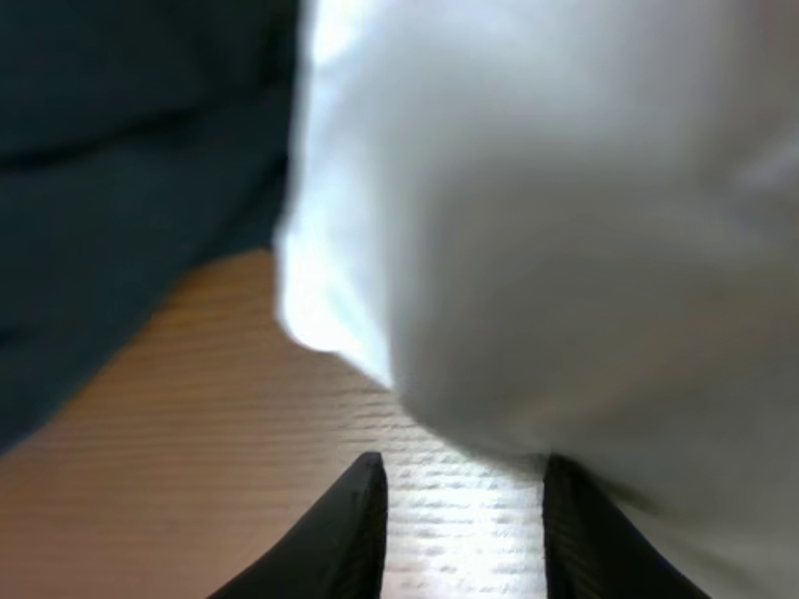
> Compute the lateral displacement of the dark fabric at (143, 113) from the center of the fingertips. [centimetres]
9.7 centimetres left
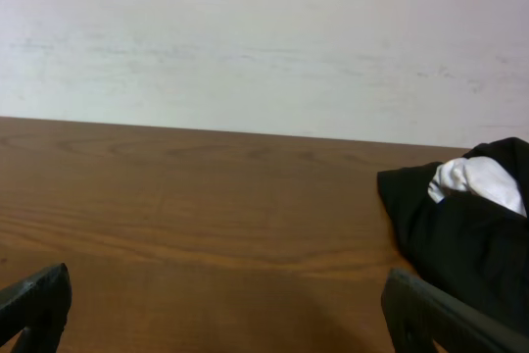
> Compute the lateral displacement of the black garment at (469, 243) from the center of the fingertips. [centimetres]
24.2 centimetres right
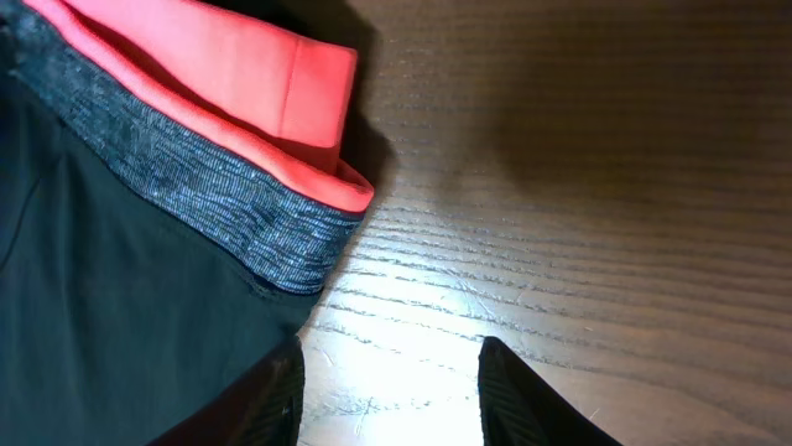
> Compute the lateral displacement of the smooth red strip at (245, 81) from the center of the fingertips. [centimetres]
4.4 centimetres left
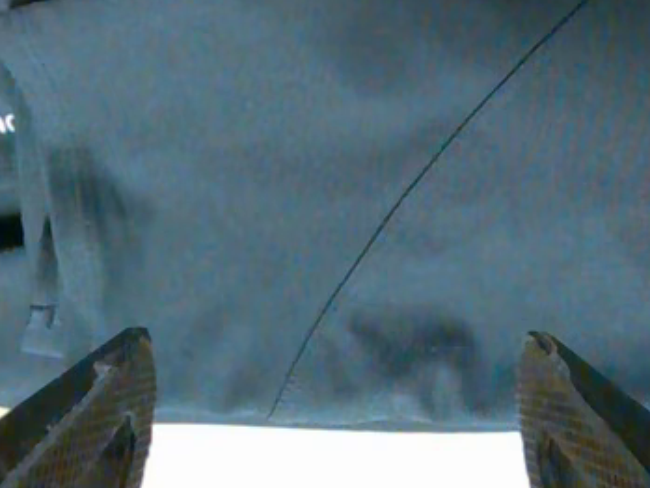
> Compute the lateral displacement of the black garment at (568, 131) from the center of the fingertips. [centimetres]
6.9 centimetres right
